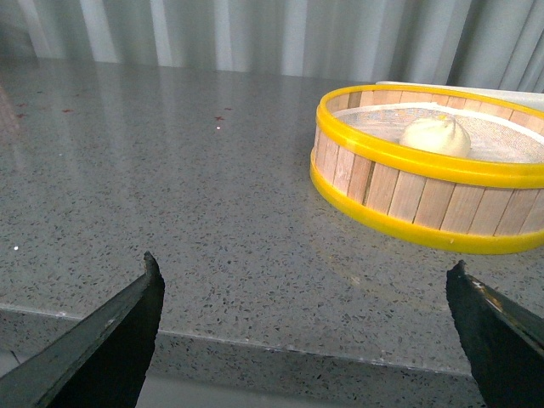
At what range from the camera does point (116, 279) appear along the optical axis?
0.201m

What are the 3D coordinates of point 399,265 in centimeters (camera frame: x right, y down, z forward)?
(8.4, 3.7, 22.2)

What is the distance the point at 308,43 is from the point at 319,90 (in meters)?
0.128

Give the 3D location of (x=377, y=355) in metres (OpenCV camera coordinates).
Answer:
(0.052, 0.072, 0.165)

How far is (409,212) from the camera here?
0.235 m

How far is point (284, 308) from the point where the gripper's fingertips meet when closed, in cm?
9.2

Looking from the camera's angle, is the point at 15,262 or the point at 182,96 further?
the point at 182,96

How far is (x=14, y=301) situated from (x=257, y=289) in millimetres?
133

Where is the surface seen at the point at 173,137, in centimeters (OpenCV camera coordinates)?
(-11.6, -8.5, 40.2)

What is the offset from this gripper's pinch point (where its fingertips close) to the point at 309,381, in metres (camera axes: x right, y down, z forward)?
(0.011, 0.067, 0.072)

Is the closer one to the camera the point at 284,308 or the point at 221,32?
the point at 284,308

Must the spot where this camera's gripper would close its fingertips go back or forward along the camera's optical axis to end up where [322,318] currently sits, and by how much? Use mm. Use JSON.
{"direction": "forward", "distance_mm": 81}

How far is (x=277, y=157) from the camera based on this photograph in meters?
0.363

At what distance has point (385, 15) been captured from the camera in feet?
2.156

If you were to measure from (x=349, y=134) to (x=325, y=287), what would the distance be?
11.1 cm

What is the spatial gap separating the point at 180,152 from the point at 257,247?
0.181m

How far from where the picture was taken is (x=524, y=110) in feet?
1.102

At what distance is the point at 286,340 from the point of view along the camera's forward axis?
170 mm

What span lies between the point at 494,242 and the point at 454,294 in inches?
6.56

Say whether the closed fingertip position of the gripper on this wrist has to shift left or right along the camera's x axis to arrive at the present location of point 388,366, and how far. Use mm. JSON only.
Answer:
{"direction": "right", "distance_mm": 47}

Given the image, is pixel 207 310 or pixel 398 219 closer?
pixel 207 310

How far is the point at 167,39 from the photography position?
729 mm

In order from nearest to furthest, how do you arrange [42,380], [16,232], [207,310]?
[42,380], [207,310], [16,232]

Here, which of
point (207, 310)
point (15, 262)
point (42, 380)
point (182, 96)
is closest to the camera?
point (42, 380)

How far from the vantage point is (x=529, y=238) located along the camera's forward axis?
0.763ft

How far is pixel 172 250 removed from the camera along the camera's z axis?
0.737 ft

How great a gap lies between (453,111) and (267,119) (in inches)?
9.18
